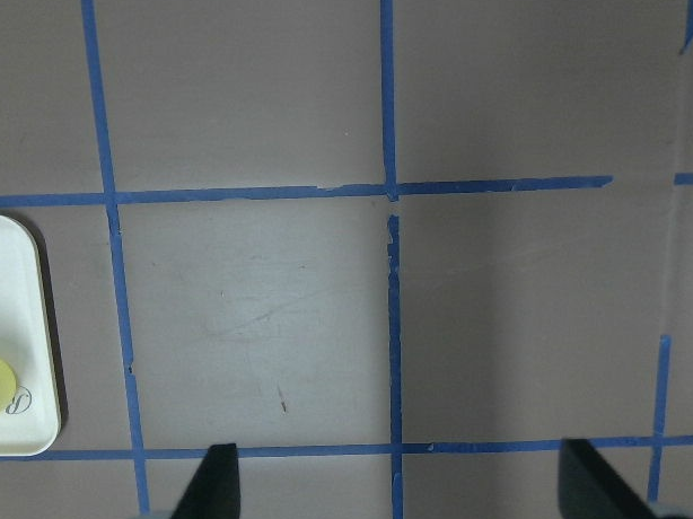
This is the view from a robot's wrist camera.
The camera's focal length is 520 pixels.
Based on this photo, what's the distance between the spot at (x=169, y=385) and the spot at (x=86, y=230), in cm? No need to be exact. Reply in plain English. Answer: The spot at (x=86, y=230) lies at a distance from the spot at (x=169, y=385) of about 16 cm.
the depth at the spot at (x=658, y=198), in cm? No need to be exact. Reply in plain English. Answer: Seen from the camera, the spot at (x=658, y=198) lies at a depth of 44 cm.
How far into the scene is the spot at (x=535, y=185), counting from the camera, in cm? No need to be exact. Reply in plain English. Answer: The spot at (x=535, y=185) lies at roughly 44 cm from the camera.
